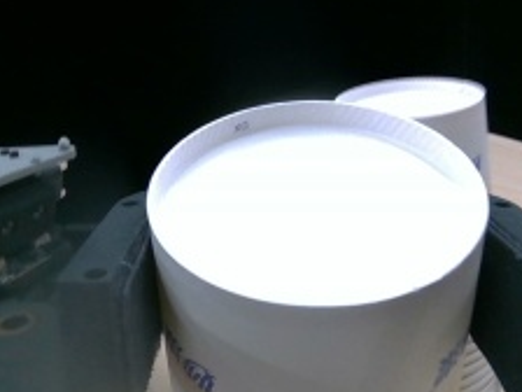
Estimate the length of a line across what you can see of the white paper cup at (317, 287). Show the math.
True size ≈ 4.7 cm
Endpoints: (161, 287), (474, 287)
Apparent size = 474 - 161 = 313 px
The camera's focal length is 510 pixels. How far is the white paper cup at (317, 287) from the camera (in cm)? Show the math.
Distance from the camera = focal length × true size / apparent size = 510 × 4.7 / 313 = 7.7 cm
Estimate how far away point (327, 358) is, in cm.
6.8
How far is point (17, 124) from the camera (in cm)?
113.6
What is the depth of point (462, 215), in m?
0.079
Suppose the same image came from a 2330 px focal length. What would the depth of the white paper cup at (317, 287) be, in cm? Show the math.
Distance from the camera = focal length × true size / apparent size = 2330 × 4.7 / 313 = 35.0 cm
